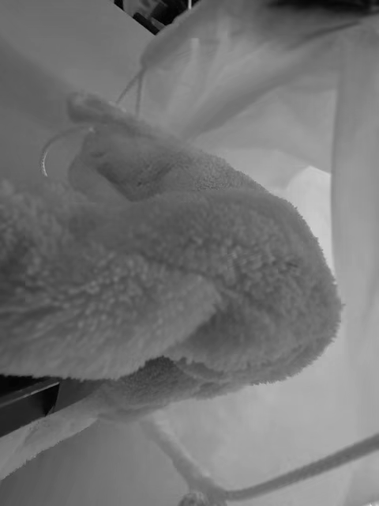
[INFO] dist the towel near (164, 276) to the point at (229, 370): 2.5 cm.
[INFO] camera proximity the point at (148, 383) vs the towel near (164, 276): The towel near (164, 276).
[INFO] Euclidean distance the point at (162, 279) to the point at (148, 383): 4.5 cm.
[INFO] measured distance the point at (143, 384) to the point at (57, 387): 2.6 cm.
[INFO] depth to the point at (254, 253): 5.8 cm.
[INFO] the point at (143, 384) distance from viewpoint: 8.5 cm.
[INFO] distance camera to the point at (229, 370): 6.2 cm.
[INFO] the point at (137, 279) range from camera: 5.1 cm.
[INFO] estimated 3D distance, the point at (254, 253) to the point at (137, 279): 2.2 cm.
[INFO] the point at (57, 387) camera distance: 6.6 cm.
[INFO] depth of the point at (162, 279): 5.3 cm.
